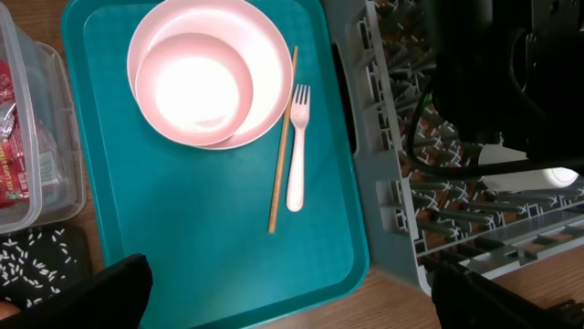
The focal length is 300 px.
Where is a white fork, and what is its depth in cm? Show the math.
Position in the image: (301, 106)
Edge pixels: (293, 211), (301, 85)
Apparent span = √((301 − 293)² + (211 − 85)²) = 126 px
Physical span ≈ 16.2 cm
Depth = focal length × physical span ÷ apparent span = 300 × 16.2 ÷ 126 = 38.6 cm
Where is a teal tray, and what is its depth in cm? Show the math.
Position in the image: (183, 196)
Edge pixels: (90, 176), (345, 128)
Apparent span = √((345 − 90)² + (176 − 128)²) = 259 px
Physical span ≈ 30.1 cm
Depth = focal length × physical span ÷ apparent span = 300 × 30.1 ÷ 259 = 34.9 cm
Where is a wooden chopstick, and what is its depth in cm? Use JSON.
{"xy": [295, 56], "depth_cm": 38.8}
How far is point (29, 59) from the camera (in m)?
0.262
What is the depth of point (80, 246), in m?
0.314
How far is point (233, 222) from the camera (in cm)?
35.9
